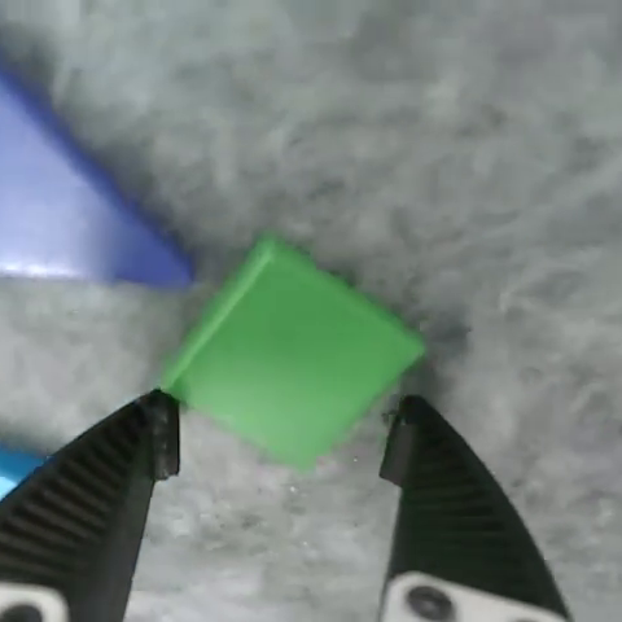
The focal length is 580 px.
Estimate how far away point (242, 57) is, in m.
0.092
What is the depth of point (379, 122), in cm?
9.5
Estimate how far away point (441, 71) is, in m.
0.092
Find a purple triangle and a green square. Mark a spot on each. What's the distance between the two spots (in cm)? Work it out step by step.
Purple triangle: at (4, 193), depth ≈ 9.4 cm
Green square: at (298, 350), depth ≈ 10.6 cm
Gap in the image plane ≈ 5.5 cm
Depth gap = 10.6 - 9.4 = 1.2 cm
Distance = √(gap in the image plane² + depth gap²) = √(5.5² + 1.2²) = 5.6 cm
